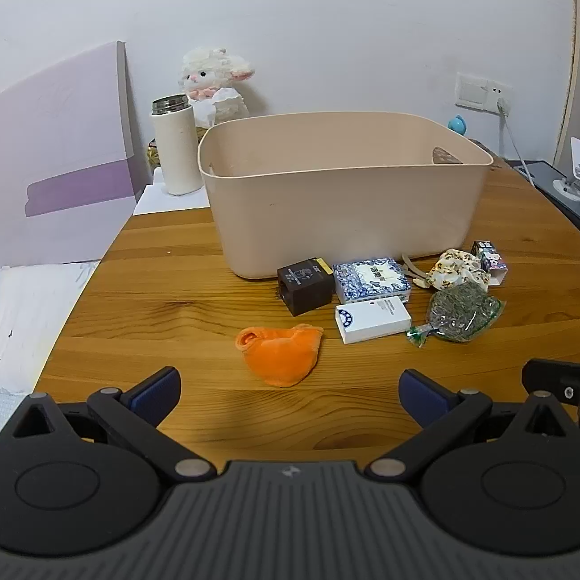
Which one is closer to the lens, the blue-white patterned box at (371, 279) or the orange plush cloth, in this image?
The orange plush cloth.
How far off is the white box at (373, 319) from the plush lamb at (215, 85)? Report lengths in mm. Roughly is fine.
562 mm.
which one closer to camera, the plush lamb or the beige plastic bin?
The beige plastic bin.
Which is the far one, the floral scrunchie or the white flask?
The white flask.
